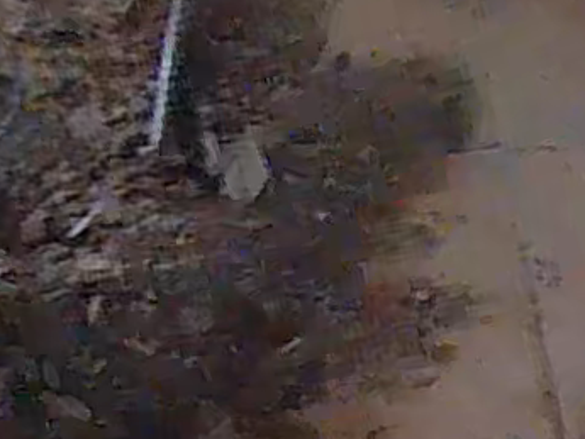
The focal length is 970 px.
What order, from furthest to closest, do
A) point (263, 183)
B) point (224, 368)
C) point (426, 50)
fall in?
1. point (426, 50)
2. point (263, 183)
3. point (224, 368)

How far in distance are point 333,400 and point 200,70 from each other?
0.255 metres

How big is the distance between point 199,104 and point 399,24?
0.553 ft

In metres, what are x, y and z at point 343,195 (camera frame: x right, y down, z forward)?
(0.033, -0.015, 0.631)

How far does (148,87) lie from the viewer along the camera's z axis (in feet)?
2.229

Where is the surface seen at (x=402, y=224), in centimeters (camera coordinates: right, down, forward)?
(7.2, 0.3, 63.0)

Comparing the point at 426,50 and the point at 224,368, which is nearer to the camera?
the point at 224,368

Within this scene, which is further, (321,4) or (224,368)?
(321,4)

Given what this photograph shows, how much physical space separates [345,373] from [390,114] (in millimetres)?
198

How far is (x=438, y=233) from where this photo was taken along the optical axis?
0.631 metres

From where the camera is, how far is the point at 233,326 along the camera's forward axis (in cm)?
57.6

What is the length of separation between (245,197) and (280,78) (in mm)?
112

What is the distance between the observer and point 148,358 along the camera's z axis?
563 mm

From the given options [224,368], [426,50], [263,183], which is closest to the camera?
[224,368]

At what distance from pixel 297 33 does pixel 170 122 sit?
0.122 metres

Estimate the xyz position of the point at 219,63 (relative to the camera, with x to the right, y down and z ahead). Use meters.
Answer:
(-0.051, -0.110, 0.684)

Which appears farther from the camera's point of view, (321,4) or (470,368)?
(321,4)

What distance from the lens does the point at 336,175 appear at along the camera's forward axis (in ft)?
2.093

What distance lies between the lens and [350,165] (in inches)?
25.42

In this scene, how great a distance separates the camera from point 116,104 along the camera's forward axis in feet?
2.265

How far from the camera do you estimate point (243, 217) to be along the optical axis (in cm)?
60.9

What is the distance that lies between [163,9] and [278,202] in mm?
192

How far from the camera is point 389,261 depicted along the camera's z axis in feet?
2.016
